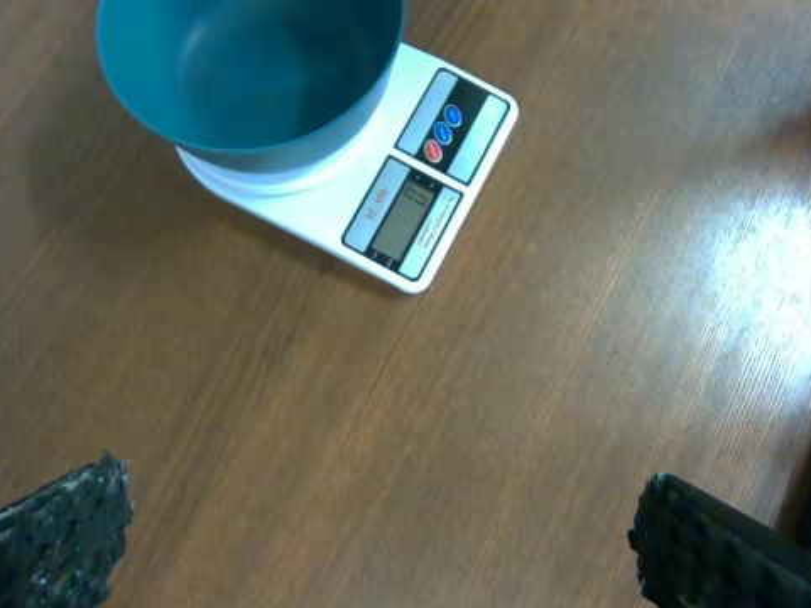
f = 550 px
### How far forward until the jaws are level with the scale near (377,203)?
Roughly 27.6 cm.

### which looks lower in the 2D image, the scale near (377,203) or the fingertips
The fingertips.

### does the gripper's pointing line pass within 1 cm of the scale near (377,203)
No.

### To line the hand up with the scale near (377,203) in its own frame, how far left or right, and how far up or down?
Left 0.9 cm / down 2.5 cm.

